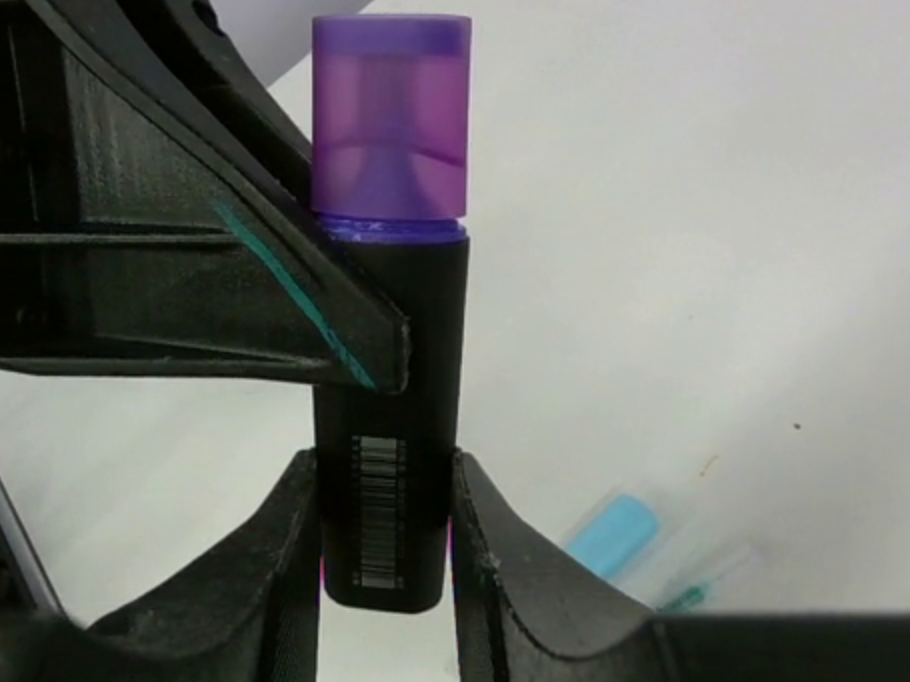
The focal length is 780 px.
What gripper opening do I need for the purple pen cap in inches?

1.0

what depth is the purple pen cap at
Answer in inches.

4.6

